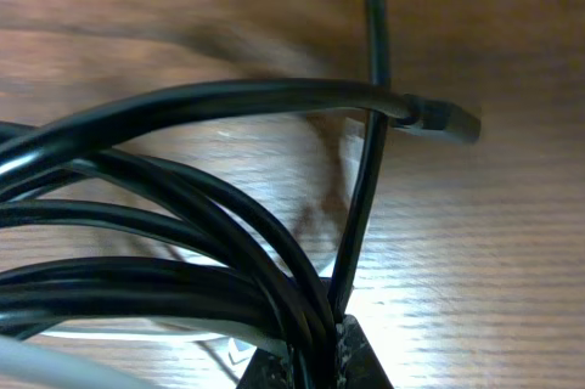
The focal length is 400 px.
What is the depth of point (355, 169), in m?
0.13
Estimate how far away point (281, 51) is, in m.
0.12
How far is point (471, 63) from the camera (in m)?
0.12
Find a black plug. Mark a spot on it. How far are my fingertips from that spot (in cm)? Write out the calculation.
Where the fingertips would meet: at (302, 361), depth ≈ 9.5 cm
Black plug: at (440, 122), depth ≈ 12.3 cm
Forward = object depth - fingertip depth = 12.3 - 9.5 = 2.8 cm
Right of the fingertips ≈ 4.3 cm
Down from the fingertips ≈ -6.4 cm
Straight-line distance = sqrt(forward^2 + right^2 + down^2) = sqrt(2.8^2 + 4.3^2 + (-6.4)^2) = 8.2 cm
